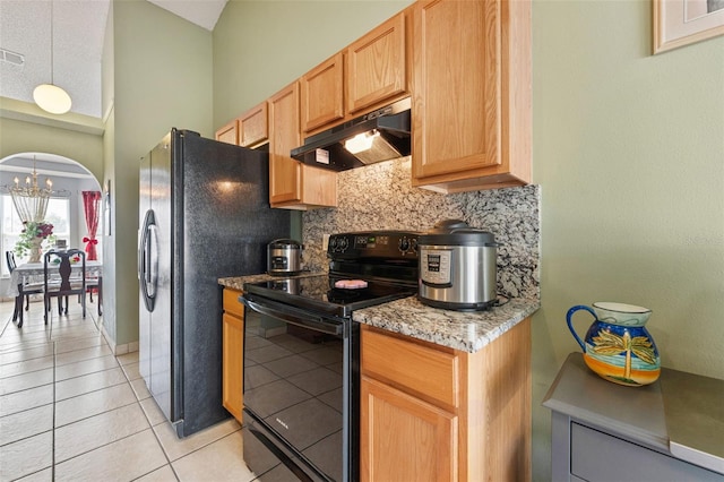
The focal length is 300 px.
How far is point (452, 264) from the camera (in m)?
1.052
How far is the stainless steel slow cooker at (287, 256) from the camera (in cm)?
205.3
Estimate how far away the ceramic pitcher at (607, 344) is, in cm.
86.8
